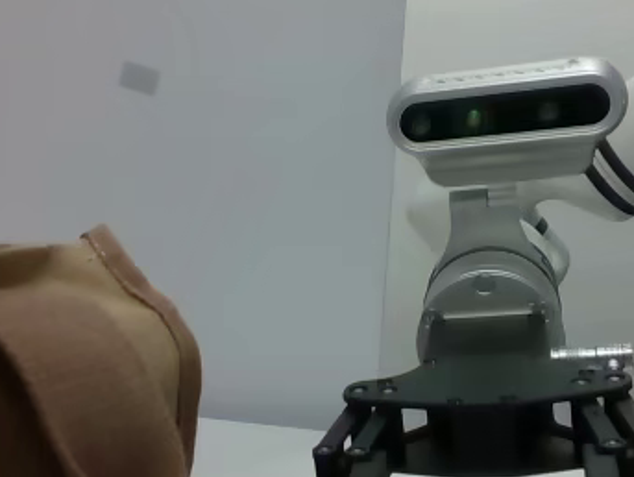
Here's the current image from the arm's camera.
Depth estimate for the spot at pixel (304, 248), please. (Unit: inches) About 36.9 inches.
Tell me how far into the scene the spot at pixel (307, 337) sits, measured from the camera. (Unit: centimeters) About 95.0 centimeters.
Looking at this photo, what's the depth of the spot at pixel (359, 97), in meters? About 0.914 meters.
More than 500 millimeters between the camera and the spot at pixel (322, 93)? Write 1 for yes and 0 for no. 1
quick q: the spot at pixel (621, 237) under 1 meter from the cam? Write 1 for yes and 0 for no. 0
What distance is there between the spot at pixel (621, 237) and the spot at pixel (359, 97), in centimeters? About 170.8 centimeters.
